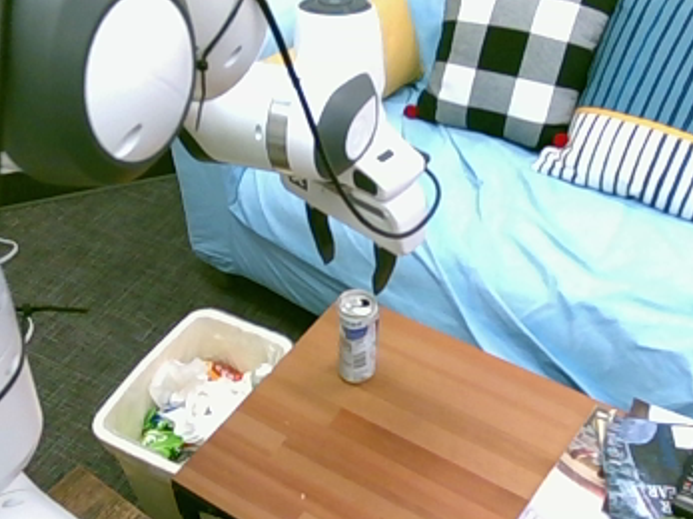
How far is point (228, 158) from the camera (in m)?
0.742
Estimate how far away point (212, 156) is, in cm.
74.9
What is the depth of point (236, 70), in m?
0.502
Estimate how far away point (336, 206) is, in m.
0.899
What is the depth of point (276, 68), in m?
0.717
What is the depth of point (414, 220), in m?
0.831
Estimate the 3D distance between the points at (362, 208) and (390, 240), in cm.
4.7
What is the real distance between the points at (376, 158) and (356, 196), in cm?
6.7
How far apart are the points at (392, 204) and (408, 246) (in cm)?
5.6
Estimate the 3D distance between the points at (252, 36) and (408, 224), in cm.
36.3
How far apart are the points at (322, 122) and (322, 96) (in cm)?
2.3
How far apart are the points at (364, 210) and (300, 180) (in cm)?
10.5
